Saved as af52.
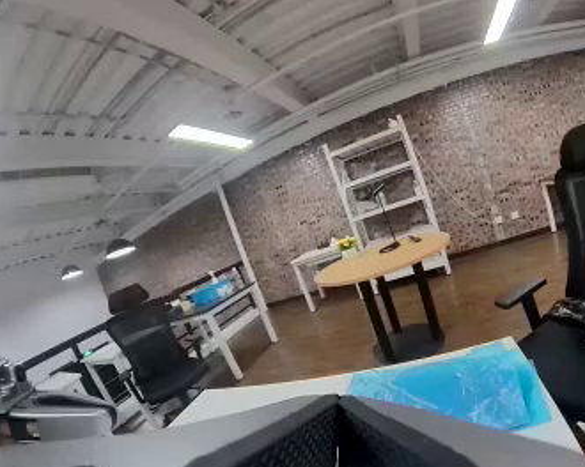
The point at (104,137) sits 2.90 m from the camera.
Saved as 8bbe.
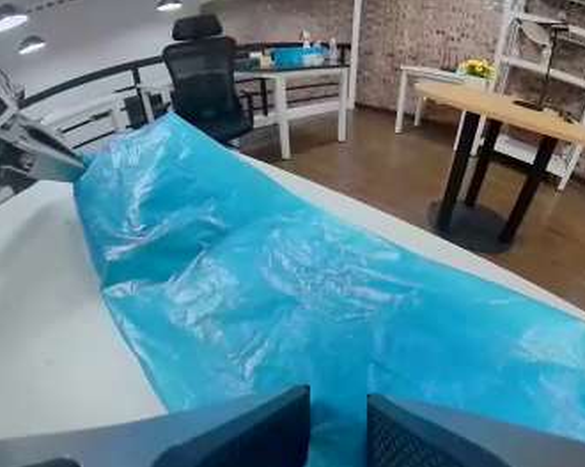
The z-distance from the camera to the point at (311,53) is 2.20 m.
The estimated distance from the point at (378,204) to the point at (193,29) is 1.78 m.
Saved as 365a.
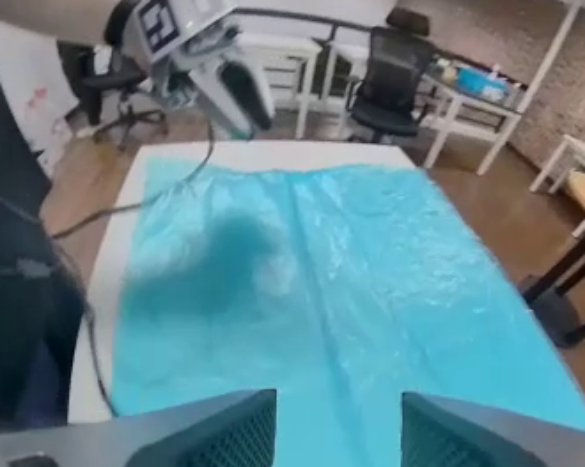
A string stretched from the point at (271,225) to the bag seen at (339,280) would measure 0.13 m.
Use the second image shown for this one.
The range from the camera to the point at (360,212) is 0.22 m.
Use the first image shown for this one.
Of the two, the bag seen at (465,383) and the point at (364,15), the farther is the point at (364,15).
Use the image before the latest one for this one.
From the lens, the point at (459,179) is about 1.20 m away.
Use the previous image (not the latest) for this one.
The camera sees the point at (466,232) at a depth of 1.36 m.
